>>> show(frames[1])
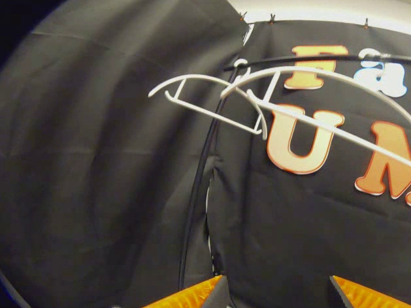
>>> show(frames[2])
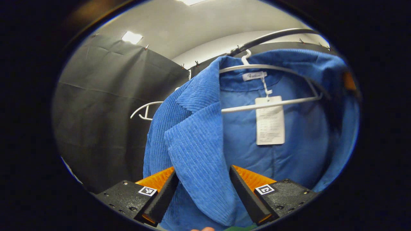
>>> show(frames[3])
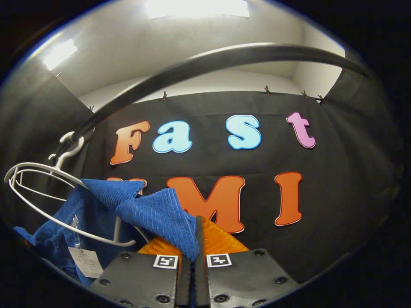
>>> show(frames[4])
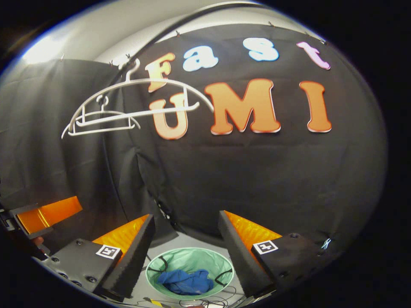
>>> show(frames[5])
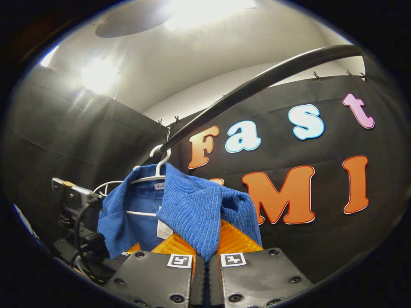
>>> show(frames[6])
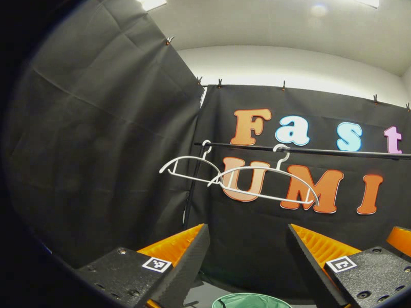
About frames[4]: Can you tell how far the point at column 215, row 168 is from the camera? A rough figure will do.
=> Approximately 787 millimeters.
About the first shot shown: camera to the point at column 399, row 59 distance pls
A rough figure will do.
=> Approximately 186 millimeters.
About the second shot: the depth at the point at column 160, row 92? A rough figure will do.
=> Approximately 779 millimeters.
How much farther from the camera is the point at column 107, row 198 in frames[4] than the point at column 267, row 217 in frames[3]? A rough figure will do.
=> 302 millimeters.
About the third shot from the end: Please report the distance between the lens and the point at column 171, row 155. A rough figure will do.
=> Approximately 911 millimeters.
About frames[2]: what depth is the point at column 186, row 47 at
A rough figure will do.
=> Approximately 2007 millimeters.
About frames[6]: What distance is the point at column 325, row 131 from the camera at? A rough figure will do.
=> Approximately 796 millimeters.
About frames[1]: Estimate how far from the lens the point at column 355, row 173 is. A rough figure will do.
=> Approximately 603 millimeters.
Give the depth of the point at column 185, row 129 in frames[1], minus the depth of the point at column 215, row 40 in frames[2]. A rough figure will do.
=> -945 millimeters.
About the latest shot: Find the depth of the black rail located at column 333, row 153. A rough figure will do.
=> Approximately 346 millimeters.
